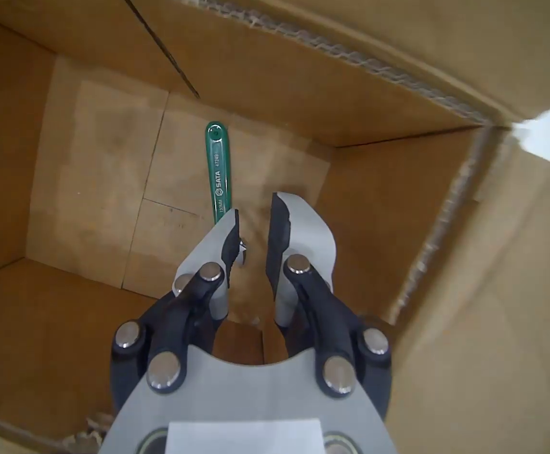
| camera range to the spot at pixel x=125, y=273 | 25.2 cm |
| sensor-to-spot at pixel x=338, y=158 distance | 22.4 cm |
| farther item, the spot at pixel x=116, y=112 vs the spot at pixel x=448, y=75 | the spot at pixel x=116, y=112 |
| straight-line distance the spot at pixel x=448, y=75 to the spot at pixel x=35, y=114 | 32.0 cm |
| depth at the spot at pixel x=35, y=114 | 19.0 cm |
